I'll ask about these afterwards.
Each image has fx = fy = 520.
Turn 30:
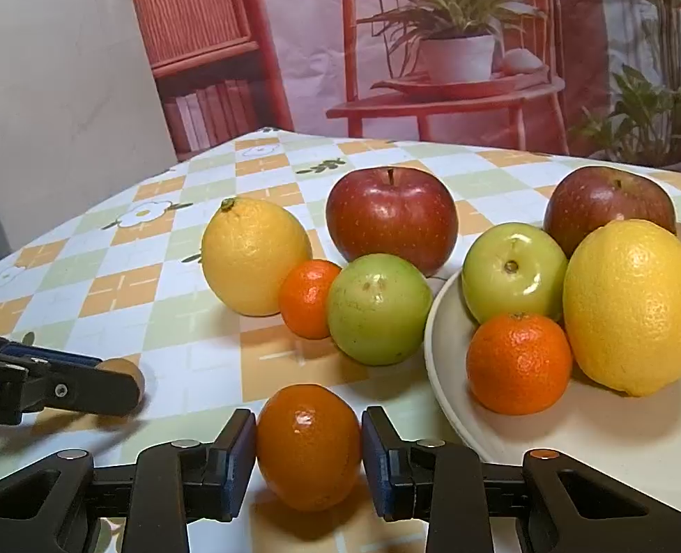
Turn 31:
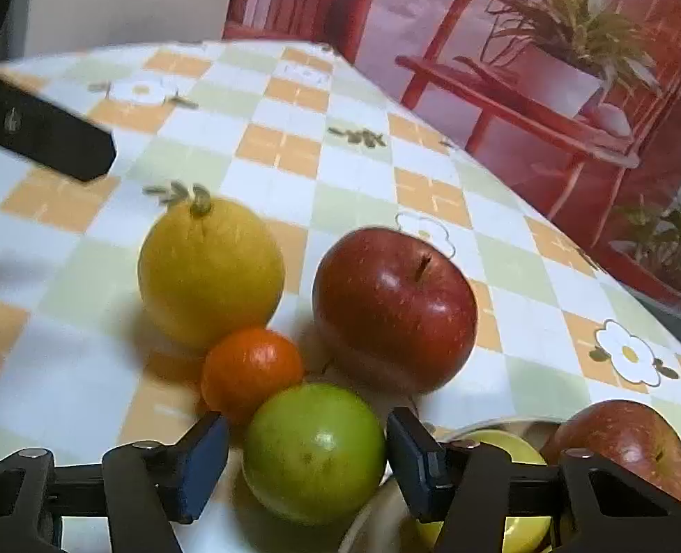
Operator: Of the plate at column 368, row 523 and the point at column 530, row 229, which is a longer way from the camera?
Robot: the point at column 530, row 229
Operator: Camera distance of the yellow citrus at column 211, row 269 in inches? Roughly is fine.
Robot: 7 in
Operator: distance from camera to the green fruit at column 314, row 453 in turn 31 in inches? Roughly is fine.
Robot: 5 in
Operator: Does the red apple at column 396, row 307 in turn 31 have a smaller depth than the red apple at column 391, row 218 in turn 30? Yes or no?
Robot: yes
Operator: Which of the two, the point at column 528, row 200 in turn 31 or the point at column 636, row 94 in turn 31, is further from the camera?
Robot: the point at column 528, row 200 in turn 31
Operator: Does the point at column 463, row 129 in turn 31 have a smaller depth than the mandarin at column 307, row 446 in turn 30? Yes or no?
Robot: no
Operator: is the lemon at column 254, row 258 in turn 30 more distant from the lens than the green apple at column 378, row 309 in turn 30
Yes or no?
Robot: yes
